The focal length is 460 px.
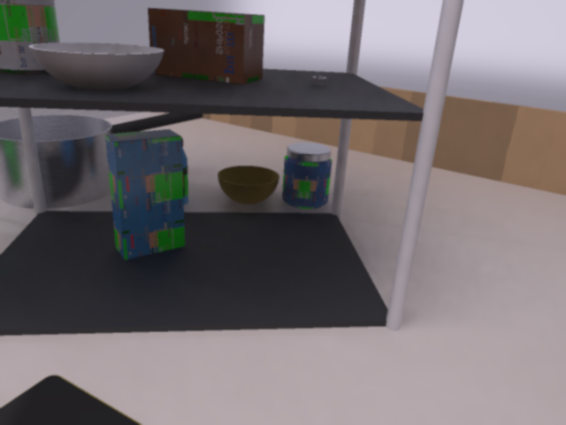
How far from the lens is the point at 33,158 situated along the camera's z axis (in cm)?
69.8

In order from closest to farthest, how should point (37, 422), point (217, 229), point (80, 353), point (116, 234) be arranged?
point (37, 422)
point (80, 353)
point (116, 234)
point (217, 229)

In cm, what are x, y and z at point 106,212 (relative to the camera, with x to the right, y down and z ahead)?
(-28.7, -0.1, 74.9)

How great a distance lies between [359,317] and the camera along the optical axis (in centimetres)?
52.5

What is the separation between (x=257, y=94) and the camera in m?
0.472

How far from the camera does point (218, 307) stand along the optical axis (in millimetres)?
526

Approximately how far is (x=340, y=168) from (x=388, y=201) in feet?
0.574

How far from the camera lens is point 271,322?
19.94 inches

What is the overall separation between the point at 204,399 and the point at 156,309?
0.140 metres

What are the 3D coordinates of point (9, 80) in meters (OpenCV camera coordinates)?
(-0.276, -0.133, 0.465)

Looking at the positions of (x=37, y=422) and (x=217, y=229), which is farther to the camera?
(x=217, y=229)

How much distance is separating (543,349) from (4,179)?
0.807 metres

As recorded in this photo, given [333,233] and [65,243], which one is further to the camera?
[333,233]

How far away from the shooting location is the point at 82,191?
783mm

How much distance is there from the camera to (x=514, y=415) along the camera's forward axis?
1.362ft

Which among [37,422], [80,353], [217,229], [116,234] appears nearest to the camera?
[37,422]

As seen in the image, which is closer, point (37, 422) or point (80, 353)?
point (37, 422)

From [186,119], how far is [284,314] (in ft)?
1.636

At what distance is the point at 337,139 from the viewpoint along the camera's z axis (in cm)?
122.9

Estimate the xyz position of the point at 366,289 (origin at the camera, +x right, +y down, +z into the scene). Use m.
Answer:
(0.105, 0.096, 0.580)

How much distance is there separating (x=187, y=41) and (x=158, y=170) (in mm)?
164

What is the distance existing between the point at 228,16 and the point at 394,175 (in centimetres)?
63.0

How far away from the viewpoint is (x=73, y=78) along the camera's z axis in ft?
1.371
